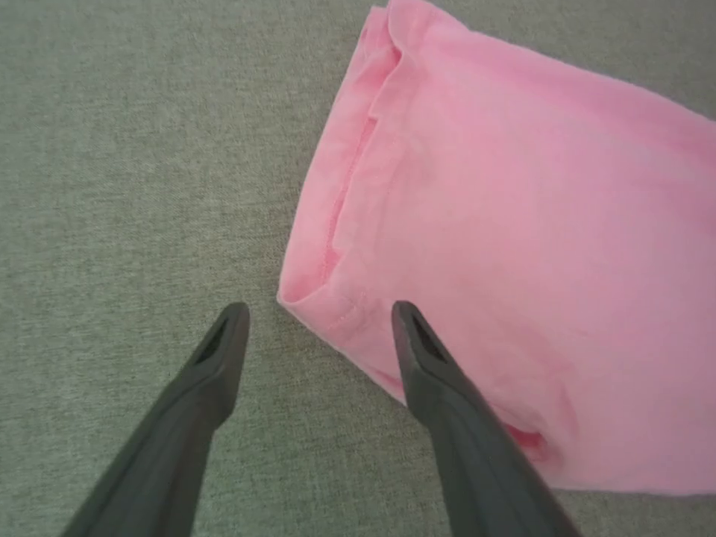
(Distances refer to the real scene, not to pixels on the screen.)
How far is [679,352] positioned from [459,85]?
0.150m

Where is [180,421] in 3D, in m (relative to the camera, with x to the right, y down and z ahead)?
(-0.032, 0.028, 0.064)

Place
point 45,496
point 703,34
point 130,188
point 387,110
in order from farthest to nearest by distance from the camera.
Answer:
point 703,34 → point 387,110 → point 130,188 → point 45,496

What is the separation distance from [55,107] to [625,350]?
0.262 metres

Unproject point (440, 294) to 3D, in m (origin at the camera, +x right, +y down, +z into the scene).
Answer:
(0.032, 0.010, 0.148)

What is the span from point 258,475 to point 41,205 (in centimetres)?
13.1

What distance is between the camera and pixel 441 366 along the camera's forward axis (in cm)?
8.2

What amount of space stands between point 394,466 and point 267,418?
0.156ft

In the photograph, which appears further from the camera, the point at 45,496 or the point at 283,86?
the point at 283,86

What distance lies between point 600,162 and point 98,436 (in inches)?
9.29

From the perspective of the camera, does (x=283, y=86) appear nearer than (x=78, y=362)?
No

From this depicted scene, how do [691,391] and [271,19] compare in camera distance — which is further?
[271,19]

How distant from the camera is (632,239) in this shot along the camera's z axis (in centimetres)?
16.9

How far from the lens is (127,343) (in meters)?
0.124

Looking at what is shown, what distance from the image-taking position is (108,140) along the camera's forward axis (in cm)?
14.5

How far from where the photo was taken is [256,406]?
126 millimetres

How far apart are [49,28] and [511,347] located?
261 millimetres

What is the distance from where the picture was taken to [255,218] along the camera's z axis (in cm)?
14.4

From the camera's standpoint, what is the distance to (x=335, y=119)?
15.9 centimetres

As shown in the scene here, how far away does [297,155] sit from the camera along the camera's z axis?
157 mm

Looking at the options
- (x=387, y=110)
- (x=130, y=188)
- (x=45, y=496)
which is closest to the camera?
(x=45, y=496)

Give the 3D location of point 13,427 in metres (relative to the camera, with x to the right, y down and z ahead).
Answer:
(-0.114, 0.053, 0.112)

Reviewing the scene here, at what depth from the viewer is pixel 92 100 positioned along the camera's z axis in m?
0.151
